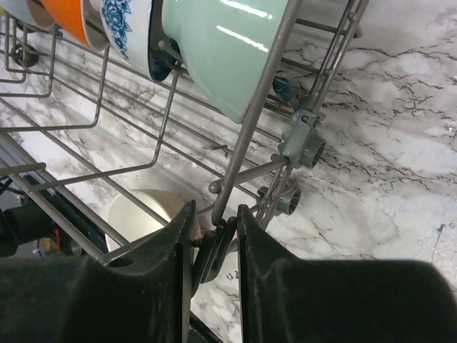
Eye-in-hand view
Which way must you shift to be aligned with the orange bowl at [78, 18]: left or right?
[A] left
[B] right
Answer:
A
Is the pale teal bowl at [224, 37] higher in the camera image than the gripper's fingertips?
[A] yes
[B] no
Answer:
A
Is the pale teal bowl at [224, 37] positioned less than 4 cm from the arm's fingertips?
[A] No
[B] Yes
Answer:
A
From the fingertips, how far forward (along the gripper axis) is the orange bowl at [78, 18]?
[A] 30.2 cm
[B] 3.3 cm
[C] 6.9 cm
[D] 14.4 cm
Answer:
D
